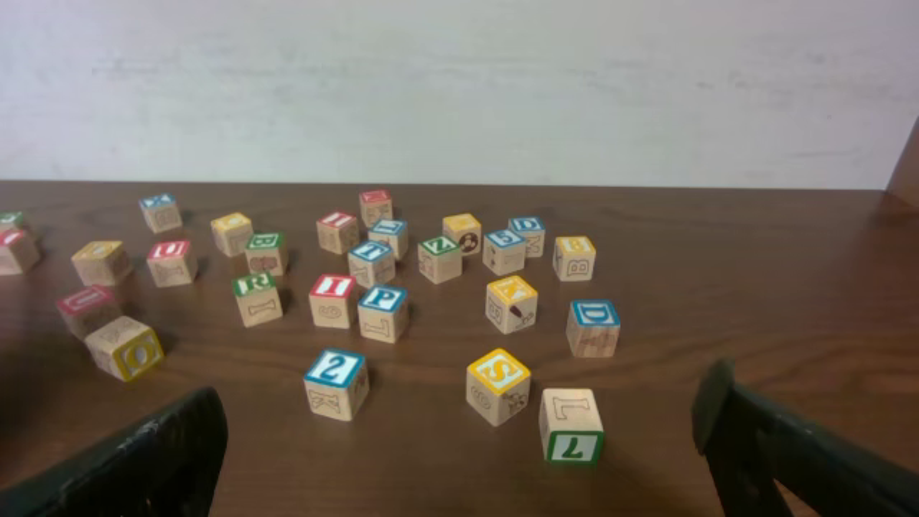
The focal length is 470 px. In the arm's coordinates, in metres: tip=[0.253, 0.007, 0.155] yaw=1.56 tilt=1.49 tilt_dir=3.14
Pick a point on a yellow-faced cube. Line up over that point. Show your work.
Yellow-faced cube: pixel (496, 374)
Going straight down, the gripper lands: below the image
Error right in the image ≈ 0.021 m
Error up in the image ≈ 0.145 m
Image right, in the arm's axes = (cos(yaw), sin(yaw)) = (cos(1.56), sin(1.56)) = (0.011, 1.000)
Image up, in the arm's axes = (-sin(yaw), cos(yaw)) = (-1.000, 0.011)
Move = error right * image right + error up * image up = 0.021 * (0.011, 1.000) + 0.145 * (-1.000, 0.011) = (-0.145, 0.023) m
Target = tip + move = (0.253, 0.007) + (-0.145, 0.023) = (0.108, 0.030) m
Length of the move = sqrt((-0.145)^2 + 0.023^2) = 0.147 m
Lined up already (within 0.02 m)? 0.147 >= 0.02, so no
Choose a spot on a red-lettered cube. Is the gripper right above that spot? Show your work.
Red-lettered cube: pixel (91, 309)
Going straight down, the gripper lands: below the image
Error right in the image ≈ -0.273 m
Error up in the image ≈ 0.210 m
Image right, in the arm's axes = (cos(yaw), sin(yaw)) = (cos(1.56), sin(1.56)) = (0.011, 1.000)
Image up, in the arm's axes = (-sin(yaw), cos(yaw)) = (-1.000, 0.011)
Move = error right * image right + error up * image up = -0.273 * (0.011, 1.000) + 0.210 * (-1.000, 0.011) = (-0.213, -0.271) m
Target = tip + move = (0.253, 0.007) + (-0.213, -0.271) = (0.040, -0.264) m
Length of the move = sqrt((-0.213)^2 + (-0.271)^2) = 0.345 m
Lined up (within 0.02 m)? 0.345 >= 0.02, so no
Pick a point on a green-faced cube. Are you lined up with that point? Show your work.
Green-faced cube: pixel (569, 415)
Going straight down, the gripper lands: below the image
Error right in the image ≈ 0.061 m
Error up in the image ≈ 0.118 m
Image right, in the arm's axes = (cos(yaw), sin(yaw)) = (cos(1.56), sin(1.56)) = (0.011, 1.000)
Image up, in the arm's axes = (-sin(yaw), cos(yaw)) = (-1.000, 0.011)
Move = error right * image right + error up * image up = 0.061 * (0.011, 1.000) + 0.118 * (-1.000, 0.011) = (-0.117, 0.062) m
Target = tip + move = (0.253, 0.007) + (-0.117, 0.062) = (0.136, 0.069) m
Length of the move = sqrt((-0.117)^2 + 0.062^2) = 0.132 m
Lined up (within 0.02 m)? 0.132 >= 0.02, so no
